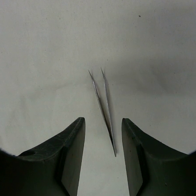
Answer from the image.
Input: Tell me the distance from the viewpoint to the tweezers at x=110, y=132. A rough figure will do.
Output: Maybe 9 in.
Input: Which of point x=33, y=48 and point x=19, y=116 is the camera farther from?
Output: Point x=19, y=116 is the farther one.
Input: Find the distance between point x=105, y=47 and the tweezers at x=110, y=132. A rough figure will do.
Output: I'd say 4 in.
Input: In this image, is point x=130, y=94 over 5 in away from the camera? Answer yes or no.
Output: yes
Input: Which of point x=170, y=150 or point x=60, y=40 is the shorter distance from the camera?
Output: Point x=170, y=150, I think.
